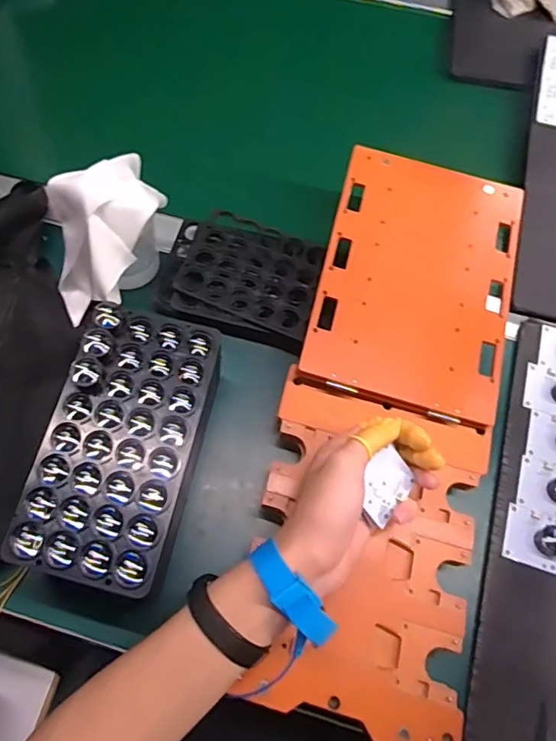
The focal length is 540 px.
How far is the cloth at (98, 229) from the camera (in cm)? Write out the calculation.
Edges: (77, 170), (76, 327)
Real size ≈ 13.5 cm
Apparent size = √((77 − 76)² + (327 − 170)²) = 157 px
Depth = focal length × real size / apparent size = 540 × 13.5 / 157 = 46.4 cm
